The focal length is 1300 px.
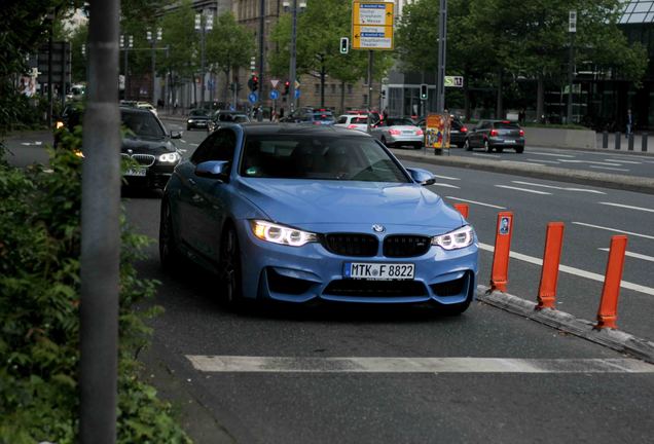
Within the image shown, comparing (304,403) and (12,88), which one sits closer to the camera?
(304,403)

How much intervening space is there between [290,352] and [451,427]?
82.3 inches

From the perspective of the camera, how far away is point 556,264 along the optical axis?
10141 millimetres

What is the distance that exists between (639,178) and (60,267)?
87.1 feet

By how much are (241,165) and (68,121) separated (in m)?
2.68

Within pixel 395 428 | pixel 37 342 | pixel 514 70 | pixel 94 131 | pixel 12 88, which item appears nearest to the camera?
pixel 94 131

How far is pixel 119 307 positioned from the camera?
213 inches

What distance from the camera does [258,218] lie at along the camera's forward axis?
9430 mm

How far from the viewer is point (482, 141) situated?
57656 millimetres

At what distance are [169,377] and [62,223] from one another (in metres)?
1.76

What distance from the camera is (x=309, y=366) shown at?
308 inches

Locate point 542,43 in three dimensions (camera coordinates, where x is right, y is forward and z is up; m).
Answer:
(11.96, 72.19, 9.91)

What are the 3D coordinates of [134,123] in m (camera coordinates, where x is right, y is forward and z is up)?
(-3.43, 23.11, 1.75)

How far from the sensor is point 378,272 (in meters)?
9.31

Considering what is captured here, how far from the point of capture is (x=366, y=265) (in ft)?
30.4

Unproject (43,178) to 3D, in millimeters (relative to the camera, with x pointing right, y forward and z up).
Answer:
(-1280, 5875, 197)

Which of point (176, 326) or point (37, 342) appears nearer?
point (37, 342)

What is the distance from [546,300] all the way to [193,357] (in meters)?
3.27

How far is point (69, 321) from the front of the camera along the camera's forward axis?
5.14 m

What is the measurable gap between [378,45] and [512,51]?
19.9 meters

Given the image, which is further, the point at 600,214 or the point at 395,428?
the point at 600,214

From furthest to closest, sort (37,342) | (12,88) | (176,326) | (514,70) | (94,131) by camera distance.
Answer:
(514,70) → (12,88) → (176,326) → (37,342) → (94,131)

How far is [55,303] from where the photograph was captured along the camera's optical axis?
16.9 ft
